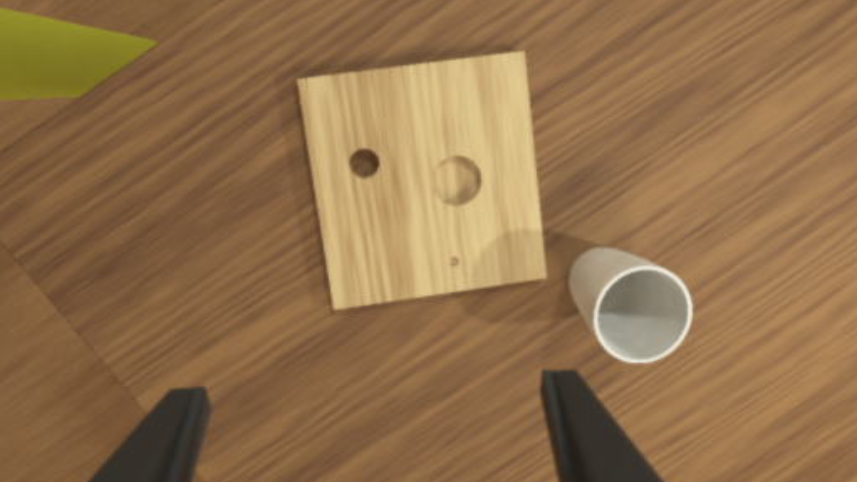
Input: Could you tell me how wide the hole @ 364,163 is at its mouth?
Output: about 2.0 centimeters
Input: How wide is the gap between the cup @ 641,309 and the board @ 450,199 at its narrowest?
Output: about 1.8 centimeters
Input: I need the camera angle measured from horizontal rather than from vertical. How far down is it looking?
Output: about 77 deg
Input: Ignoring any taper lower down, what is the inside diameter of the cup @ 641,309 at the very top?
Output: about 5.7 centimeters
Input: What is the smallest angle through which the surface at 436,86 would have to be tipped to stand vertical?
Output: about 90 deg
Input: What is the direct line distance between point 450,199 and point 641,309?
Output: about 15.1 centimeters
